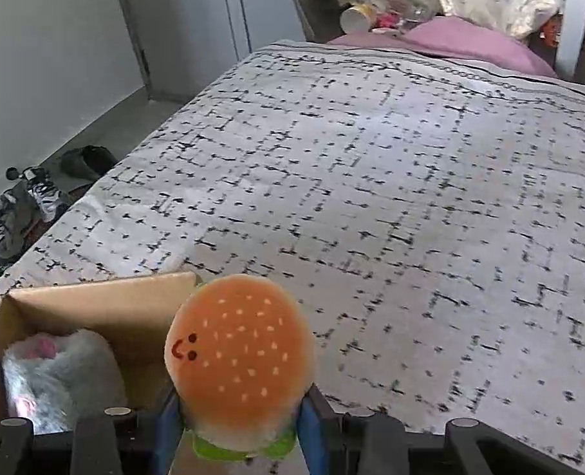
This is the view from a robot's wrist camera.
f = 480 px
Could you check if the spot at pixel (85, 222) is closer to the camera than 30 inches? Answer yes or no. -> yes
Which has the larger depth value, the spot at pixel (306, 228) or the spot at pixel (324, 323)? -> spot at pixel (306, 228)
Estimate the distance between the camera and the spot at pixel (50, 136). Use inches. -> 54.9
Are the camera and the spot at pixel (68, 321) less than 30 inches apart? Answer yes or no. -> yes
